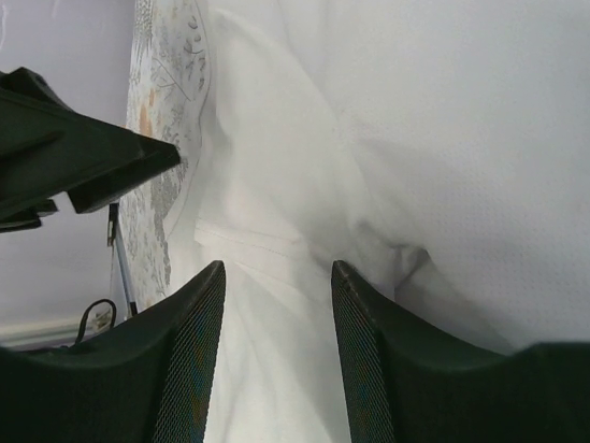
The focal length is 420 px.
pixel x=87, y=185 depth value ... 25.7cm.
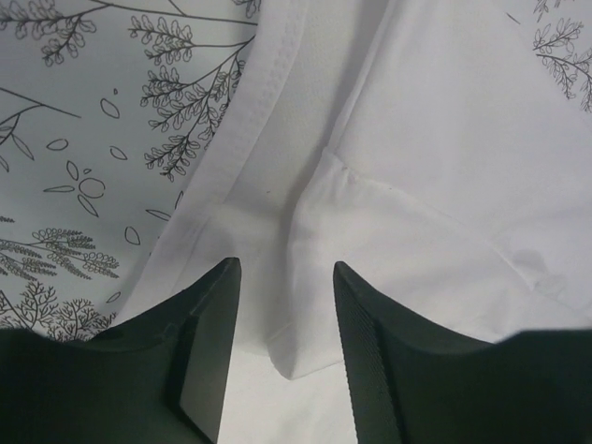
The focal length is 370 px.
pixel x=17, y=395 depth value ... 3.4cm.
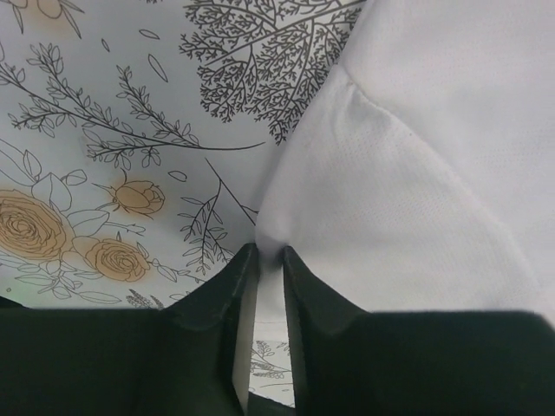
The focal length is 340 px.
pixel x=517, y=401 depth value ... 2.8cm.
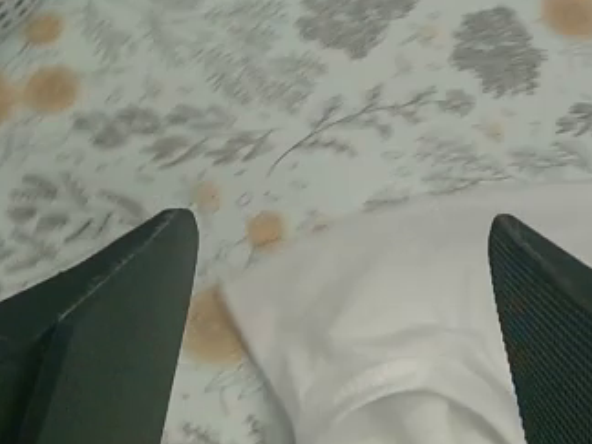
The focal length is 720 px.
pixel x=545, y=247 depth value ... 11.8cm.
